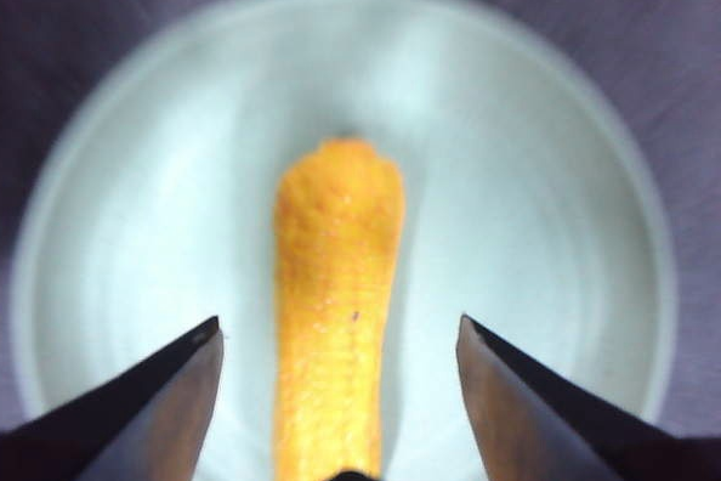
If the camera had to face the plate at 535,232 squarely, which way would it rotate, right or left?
right

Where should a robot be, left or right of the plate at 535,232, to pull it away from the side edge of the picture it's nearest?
left

